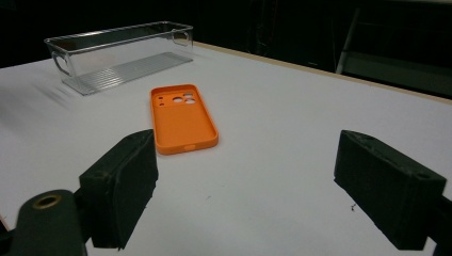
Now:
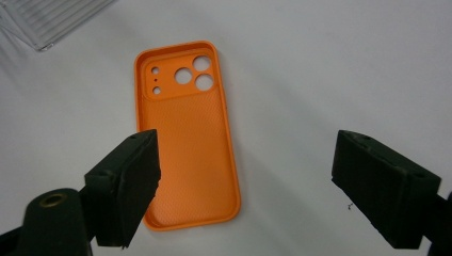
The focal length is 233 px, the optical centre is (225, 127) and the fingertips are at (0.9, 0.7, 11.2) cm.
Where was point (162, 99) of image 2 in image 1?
[165, 107]
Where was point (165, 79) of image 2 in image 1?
[167, 101]
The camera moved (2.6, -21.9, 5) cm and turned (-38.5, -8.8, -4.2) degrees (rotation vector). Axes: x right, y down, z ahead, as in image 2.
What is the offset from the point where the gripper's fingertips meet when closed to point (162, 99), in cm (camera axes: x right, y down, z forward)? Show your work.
Match in image 1: (165, 107)
Lens distortion: small
With the camera's turn undone = (165, 107) rotated by (38.5, 8.8, 4.2) degrees = (198, -94)
Shift in y = -94 - 99 = -193 px
Pixels from centre = -94 - 127 = -221 px
Depth = (focal length × move down - pixels from centre × move ahead) / shift = (233 × (-21.9) - (-221) × 5) / (-193) = (-5102.7 - (-1105)) / (-193) = -3997.7 / (-193) = 20.7 cm
Right of the camera = (x - centre x) × depth / focal length = (162 - 225) × 20.7 / 233 = -5.6 cm
Down from the camera = (y - centre y) × depth / focal length = (99 - 127) × 20.7 / 233 = -2.5 cm
Offset = (right, down, depth) - fingertips = (-5.6, -2.5, 20.7) - (0.9, 0.7, 11.2) = (-6.5, -3.2, 9.5) cm
Would closing now pinch that exact spot? no
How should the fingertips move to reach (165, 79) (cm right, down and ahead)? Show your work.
Match in image 1: (167, 101)
Lens distortion: small
With the camera's turn undone = (167, 101) rotated by (38.5, 8.8, 4.2) degrees = (200, -106)
Shift in y = -106 - 79 = -185 px
Pixels from centre = -106 - 127 = -233 px
Depth = (focal length × move down - pixels from centre × move ahead) / shift = (233 × (-21.9) - (-233) × 5) / (-185) = (-5102.7 - (-1165)) / (-185) = -3937.7 / (-185) = 21.3 cm
Right of the camera = (x - centre x) × depth / focal length = (165 - 225) × 21.3 / 233 = -5.5 cm
Down from the camera = (y - centre y) × depth / focal length = (79 - 127) × 21.3 / 233 = -4.4 cm
Offset = (right, down, depth) - fingertips = (-5.5, -4.4, 21.3) - (0.9, 0.7, 11.2) = (-6.4, -5.1, 10.1) cm
Would closing now pinch that exact spot? no
